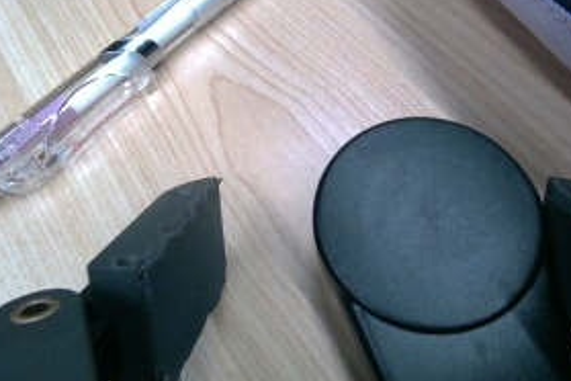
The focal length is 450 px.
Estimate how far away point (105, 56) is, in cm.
12.1
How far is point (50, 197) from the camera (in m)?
0.11
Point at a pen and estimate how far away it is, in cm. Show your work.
Location: (33, 148)
Edge pixels: (101, 51), (134, 93)
Apparent span = √((134 - 101)² + (93 - 51)²) = 53 px
Actual span ≈ 1.4 cm
Depth = focal length · actual span / apparent span = 450 · 1.4 / 53 = 11.9 cm
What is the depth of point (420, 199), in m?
0.09
